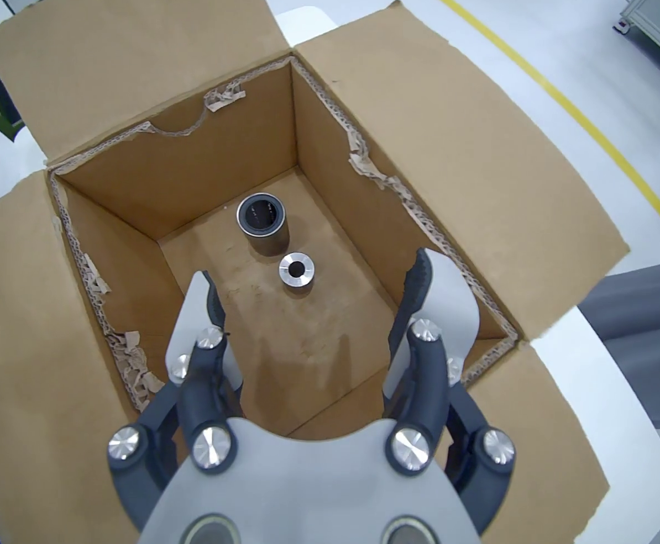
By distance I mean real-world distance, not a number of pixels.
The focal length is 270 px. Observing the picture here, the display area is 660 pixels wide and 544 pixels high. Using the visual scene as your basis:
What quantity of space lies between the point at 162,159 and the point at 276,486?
28.1 cm

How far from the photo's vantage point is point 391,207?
21.8cm

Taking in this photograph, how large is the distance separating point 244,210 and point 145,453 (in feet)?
0.79

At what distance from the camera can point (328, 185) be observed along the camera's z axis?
1.038ft

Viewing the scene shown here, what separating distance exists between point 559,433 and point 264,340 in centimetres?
27.0

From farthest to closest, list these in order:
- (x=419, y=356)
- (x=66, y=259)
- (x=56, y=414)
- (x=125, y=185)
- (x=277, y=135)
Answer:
(x=277, y=135) → (x=125, y=185) → (x=66, y=259) → (x=56, y=414) → (x=419, y=356)

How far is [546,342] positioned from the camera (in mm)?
335

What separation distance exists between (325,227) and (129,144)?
0.720 feet

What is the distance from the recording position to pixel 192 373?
2.90 inches

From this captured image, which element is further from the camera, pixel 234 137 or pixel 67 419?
pixel 234 137

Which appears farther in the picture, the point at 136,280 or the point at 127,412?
the point at 136,280

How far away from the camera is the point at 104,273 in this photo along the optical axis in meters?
0.19

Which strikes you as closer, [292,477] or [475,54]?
[292,477]

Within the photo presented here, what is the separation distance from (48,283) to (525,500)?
13.14 inches

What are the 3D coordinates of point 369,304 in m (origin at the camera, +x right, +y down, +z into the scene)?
(0.045, 0.039, 0.325)

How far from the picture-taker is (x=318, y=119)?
242 millimetres

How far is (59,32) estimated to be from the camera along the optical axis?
169 millimetres

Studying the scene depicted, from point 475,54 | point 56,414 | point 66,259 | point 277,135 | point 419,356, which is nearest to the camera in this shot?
point 419,356

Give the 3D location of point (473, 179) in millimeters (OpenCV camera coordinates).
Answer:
(105, -68, 192)

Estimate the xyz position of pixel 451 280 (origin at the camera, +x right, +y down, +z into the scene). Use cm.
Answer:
(4.2, 0.3, 9.2)

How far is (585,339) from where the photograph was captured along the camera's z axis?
13.28 inches

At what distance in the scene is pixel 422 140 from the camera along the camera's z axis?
19.9 cm

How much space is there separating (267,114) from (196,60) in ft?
0.25
